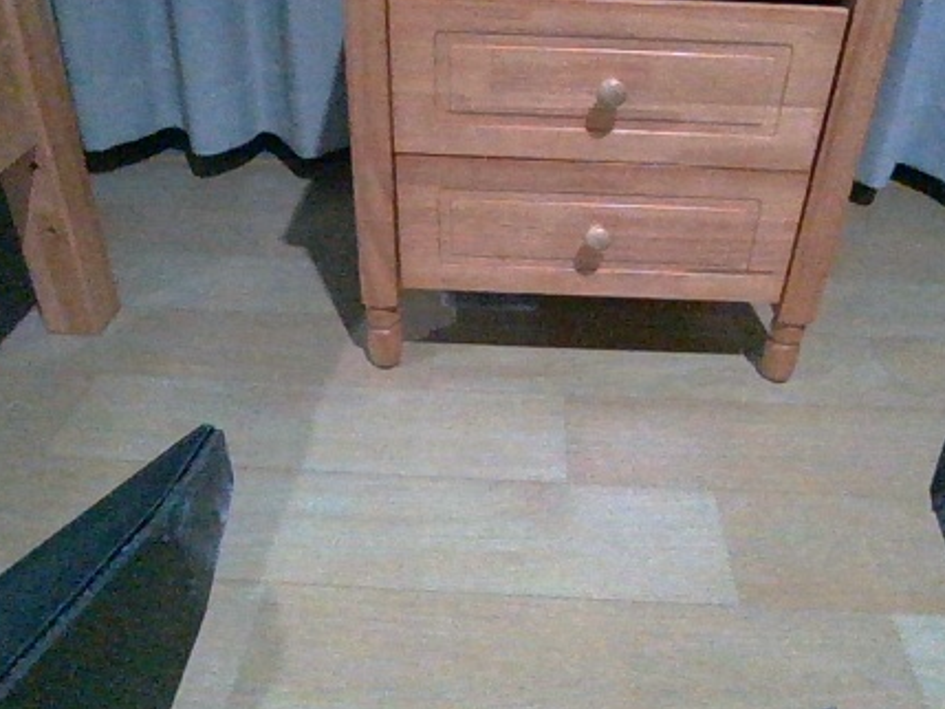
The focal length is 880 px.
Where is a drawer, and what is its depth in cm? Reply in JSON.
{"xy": [503, 75], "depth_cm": 72.1}
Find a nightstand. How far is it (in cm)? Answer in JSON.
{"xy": [620, 27], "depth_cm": 69.7}
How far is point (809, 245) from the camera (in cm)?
78.6
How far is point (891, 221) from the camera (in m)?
1.21
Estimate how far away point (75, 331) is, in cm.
91.5
